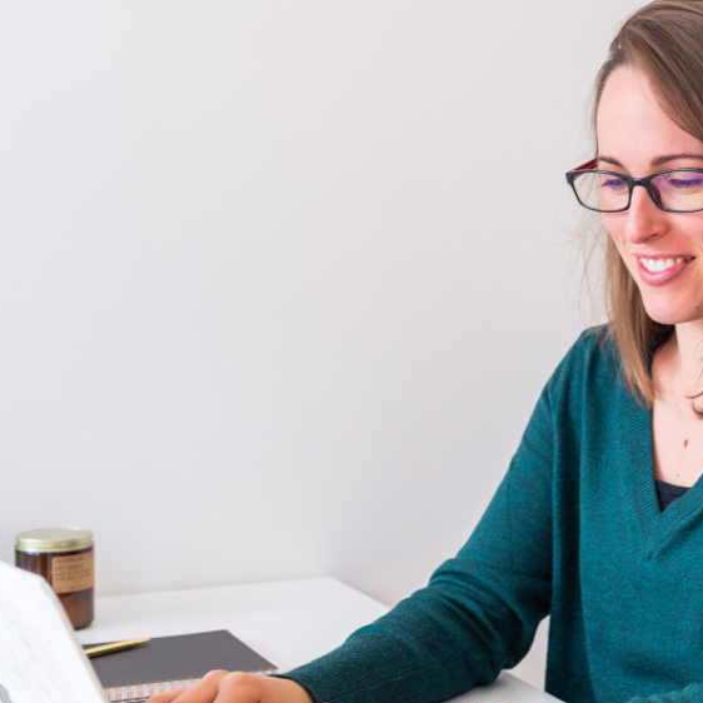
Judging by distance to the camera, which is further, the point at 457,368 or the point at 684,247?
the point at 457,368

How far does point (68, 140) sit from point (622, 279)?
27.1 inches

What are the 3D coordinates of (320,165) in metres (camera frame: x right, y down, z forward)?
(-0.04, -0.25, 1.46)

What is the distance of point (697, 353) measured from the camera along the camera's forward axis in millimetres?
1133

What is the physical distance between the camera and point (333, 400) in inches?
59.3

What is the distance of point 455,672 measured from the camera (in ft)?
3.39

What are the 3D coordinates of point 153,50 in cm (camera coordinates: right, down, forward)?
(-25, -38, 135)

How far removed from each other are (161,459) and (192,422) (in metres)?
0.06

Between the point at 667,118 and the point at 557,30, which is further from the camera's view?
the point at 557,30

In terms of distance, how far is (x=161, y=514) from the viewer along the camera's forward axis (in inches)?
56.1

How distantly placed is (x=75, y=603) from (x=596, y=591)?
1.90ft

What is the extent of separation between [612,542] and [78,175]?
0.77m

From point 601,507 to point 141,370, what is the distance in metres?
0.61

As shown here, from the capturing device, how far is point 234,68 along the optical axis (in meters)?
1.40

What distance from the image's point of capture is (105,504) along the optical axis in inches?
54.8

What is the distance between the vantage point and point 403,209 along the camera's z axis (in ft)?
4.98

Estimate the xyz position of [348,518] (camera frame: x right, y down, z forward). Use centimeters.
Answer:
(0, 24, 154)

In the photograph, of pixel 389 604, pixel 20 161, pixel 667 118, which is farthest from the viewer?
pixel 389 604

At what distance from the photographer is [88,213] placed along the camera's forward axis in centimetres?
135

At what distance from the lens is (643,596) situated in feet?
3.53

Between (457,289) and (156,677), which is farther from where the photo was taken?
(457,289)

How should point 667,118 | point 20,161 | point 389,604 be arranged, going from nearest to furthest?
point 667,118, point 20,161, point 389,604

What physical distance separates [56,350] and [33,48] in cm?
37
